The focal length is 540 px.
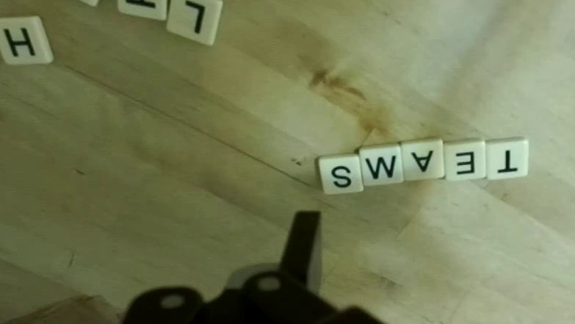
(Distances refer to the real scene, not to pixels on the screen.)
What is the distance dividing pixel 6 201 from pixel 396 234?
18.9 cm

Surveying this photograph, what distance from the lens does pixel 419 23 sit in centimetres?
21.2

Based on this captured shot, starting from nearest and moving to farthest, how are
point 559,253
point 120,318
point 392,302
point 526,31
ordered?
1. point 526,31
2. point 559,253
3. point 392,302
4. point 120,318

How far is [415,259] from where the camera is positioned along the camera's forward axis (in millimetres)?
266

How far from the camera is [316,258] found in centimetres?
13.8

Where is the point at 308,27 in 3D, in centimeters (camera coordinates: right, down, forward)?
(0.9, -5.4, 21.9)

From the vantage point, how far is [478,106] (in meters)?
0.224

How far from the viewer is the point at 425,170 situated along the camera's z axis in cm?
23.8

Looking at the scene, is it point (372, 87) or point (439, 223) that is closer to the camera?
point (372, 87)

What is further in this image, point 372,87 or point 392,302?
point 392,302

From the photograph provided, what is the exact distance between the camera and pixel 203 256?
0.281m

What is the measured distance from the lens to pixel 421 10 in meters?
0.209

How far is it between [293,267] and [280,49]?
0.121 m

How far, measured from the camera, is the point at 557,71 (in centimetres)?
21.2

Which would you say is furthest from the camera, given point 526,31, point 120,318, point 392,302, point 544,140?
point 120,318

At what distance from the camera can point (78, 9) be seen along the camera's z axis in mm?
229

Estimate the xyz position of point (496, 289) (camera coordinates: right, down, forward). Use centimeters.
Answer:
(11.0, 6.7, 26.9)

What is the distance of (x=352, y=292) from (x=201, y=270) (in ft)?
0.260

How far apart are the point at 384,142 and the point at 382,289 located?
0.281ft

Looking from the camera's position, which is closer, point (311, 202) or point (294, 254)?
point (294, 254)

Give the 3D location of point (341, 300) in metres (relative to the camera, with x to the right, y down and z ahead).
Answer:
(0.029, 0.074, 0.285)

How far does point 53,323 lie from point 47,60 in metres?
0.155

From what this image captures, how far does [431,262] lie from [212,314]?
0.580 feet
